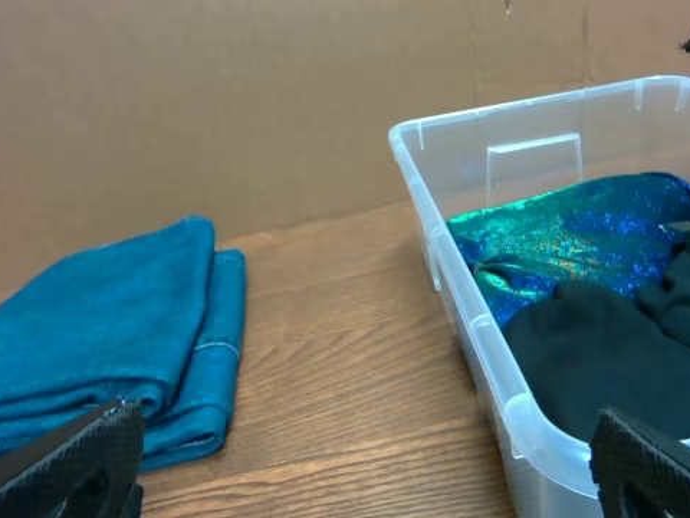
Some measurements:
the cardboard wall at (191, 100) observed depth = 54 centimetres
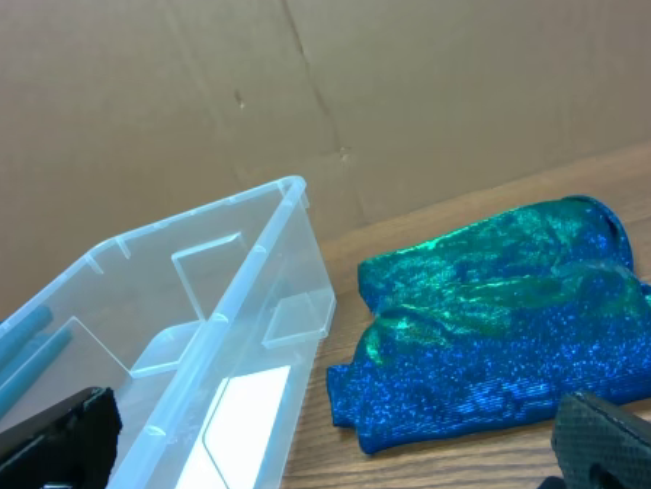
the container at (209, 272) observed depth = 55 centimetres
